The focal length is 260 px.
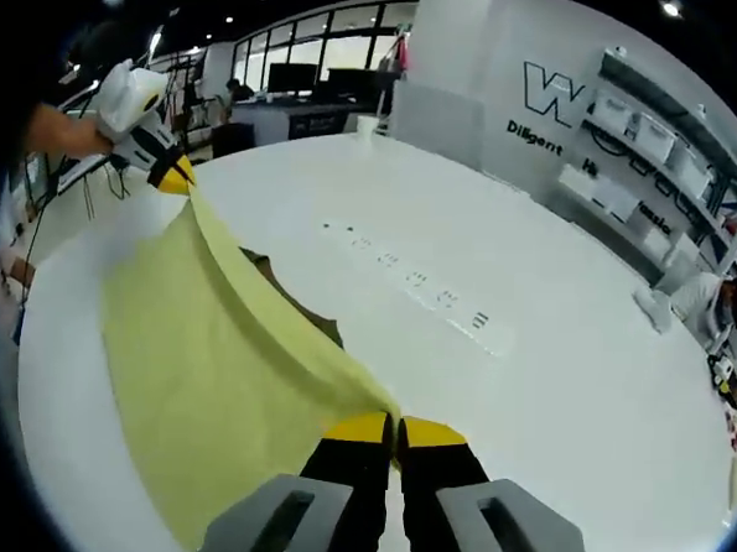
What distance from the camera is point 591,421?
0.534ft

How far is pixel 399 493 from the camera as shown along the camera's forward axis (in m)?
0.127

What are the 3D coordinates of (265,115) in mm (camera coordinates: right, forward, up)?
(-912, 1842, 1398)

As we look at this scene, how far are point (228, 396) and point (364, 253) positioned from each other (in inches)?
8.52

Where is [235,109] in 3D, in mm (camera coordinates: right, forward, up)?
(-1390, 2043, 1727)

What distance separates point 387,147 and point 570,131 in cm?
190.2

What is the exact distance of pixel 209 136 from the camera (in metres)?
3.288

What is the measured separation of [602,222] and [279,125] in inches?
107.78

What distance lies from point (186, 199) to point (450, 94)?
1.074 meters

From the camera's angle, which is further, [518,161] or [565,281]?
[518,161]

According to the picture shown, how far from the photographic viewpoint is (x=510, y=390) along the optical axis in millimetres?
193

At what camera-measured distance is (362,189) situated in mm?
455

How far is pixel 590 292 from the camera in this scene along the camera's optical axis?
0.336 metres

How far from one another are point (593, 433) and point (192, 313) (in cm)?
41.1

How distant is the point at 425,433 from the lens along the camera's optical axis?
0.081 m

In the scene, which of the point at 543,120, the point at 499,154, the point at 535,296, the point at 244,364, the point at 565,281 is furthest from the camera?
the point at 499,154

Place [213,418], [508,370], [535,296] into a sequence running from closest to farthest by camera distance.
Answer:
1. [213,418]
2. [508,370]
3. [535,296]

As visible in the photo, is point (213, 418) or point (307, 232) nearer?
point (213, 418)

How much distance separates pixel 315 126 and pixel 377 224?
2026 millimetres

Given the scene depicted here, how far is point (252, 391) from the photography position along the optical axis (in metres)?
0.166

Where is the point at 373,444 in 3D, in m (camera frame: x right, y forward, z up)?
(0.001, 0.074, -0.056)

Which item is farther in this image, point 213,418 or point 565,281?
point 565,281

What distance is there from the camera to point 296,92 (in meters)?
2.277
